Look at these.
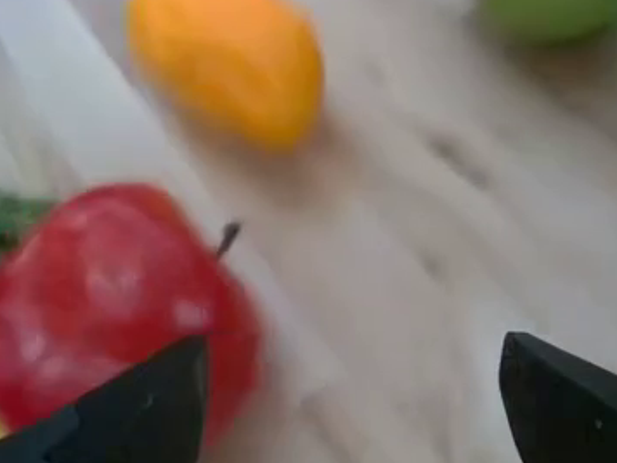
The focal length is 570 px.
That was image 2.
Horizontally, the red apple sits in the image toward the left.
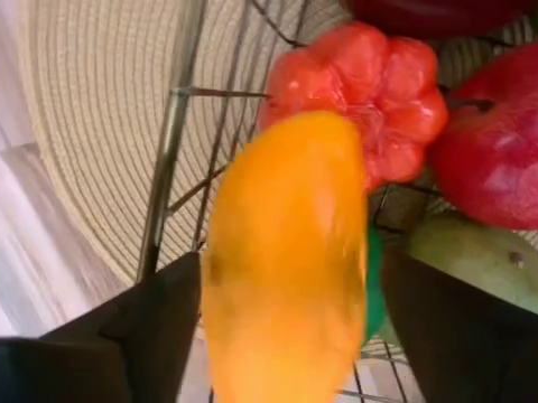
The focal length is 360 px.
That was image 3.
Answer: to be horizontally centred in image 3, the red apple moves left.
